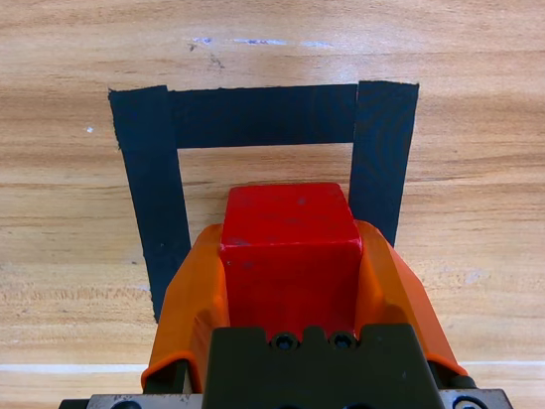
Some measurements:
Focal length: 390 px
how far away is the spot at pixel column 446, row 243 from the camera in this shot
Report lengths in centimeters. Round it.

Around 16 centimeters.

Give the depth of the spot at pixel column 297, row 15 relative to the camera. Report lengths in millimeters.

It's 120 millimeters away.

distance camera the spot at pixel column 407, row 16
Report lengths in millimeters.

Around 120 millimeters.

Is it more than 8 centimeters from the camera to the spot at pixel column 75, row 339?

yes

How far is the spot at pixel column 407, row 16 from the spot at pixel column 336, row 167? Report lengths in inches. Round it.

My estimate is 2 inches.

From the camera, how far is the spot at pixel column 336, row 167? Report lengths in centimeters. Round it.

Roughly 14 centimeters.

